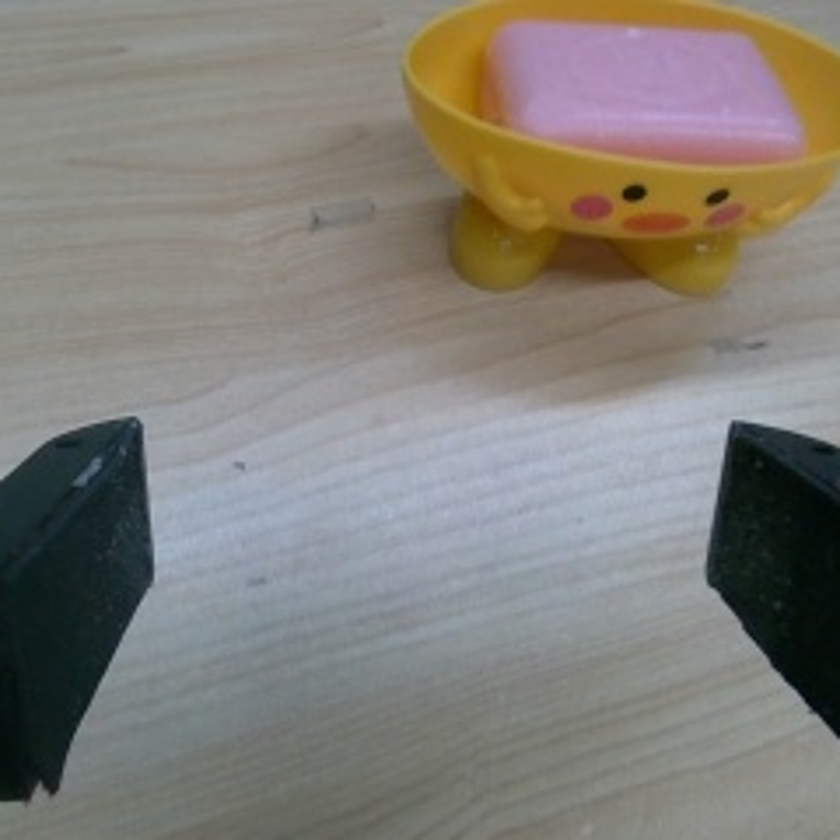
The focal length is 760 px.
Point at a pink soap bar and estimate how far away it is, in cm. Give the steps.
Location: (670, 96)
Edge pixels: (489, 84), (790, 102)
Size in the image = √((790 - 489)² + (102 - 84)²) = 302 px
True size ≈ 7.7 cm
Depth = focal length · true size / size in the image = 760 · 7.7 / 302 = 19.4 cm
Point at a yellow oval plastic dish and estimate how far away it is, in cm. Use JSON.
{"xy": [523, 176], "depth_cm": 18.5}
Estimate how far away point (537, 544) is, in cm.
18.5
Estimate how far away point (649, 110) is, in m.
0.188
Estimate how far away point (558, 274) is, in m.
0.232
